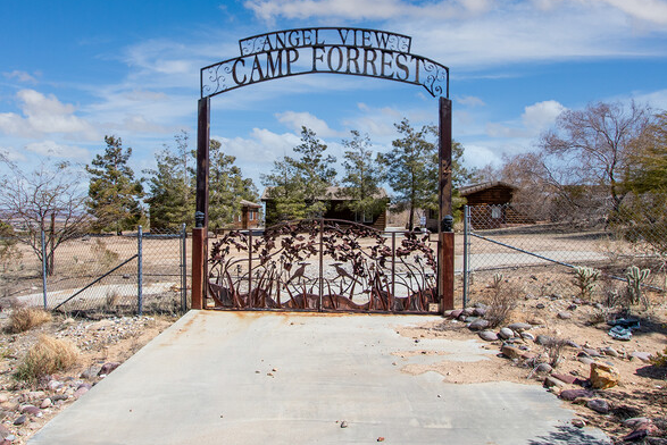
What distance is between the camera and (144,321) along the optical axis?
27.1 feet

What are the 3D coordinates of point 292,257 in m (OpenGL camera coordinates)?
(-0.60, -0.49, -8.22)

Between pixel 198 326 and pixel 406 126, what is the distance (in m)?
31.5

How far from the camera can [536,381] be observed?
529cm

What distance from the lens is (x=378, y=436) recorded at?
4.12m

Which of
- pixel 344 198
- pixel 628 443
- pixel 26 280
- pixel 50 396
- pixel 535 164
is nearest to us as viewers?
pixel 628 443

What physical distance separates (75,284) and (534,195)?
2922 centimetres

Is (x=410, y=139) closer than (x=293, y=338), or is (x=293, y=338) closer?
(x=293, y=338)

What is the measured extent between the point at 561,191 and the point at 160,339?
98.9ft

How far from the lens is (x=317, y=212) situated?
4071cm

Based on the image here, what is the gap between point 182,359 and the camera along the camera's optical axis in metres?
6.00

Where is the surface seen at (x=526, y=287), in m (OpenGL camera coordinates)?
(3.48, -1.17, -10.28)

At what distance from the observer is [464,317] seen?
25.1 ft

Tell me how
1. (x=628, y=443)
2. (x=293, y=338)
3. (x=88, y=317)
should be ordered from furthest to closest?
(x=88, y=317)
(x=293, y=338)
(x=628, y=443)

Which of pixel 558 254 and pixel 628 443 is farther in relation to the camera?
pixel 558 254

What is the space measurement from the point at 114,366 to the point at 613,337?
5.73 meters

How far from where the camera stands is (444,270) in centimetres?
798

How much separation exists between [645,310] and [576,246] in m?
12.9

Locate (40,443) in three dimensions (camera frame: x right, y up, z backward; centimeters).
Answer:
(-206, -155, -404)

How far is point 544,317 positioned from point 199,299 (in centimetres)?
486

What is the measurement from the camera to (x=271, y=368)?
5676mm

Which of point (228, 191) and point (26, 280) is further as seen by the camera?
point (228, 191)

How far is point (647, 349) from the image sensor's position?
6.42 metres
